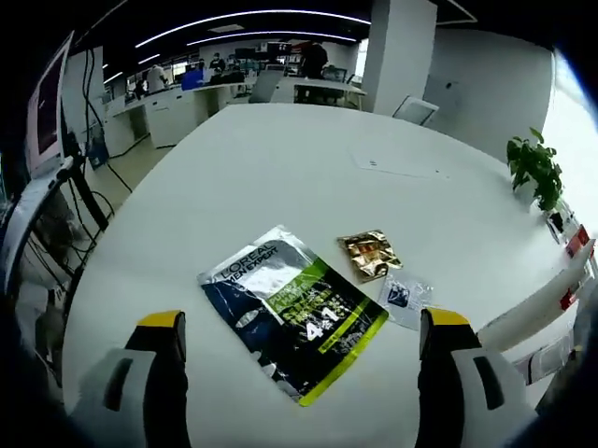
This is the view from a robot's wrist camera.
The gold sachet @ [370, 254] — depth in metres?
The depth is 0.221 meters.
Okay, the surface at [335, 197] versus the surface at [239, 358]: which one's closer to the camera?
That would be the surface at [239, 358].
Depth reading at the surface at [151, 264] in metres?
It's about 0.185 meters away.
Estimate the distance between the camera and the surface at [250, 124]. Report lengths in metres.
0.530 meters, roughly.
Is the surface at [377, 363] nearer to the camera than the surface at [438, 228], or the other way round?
Going with the surface at [377, 363].
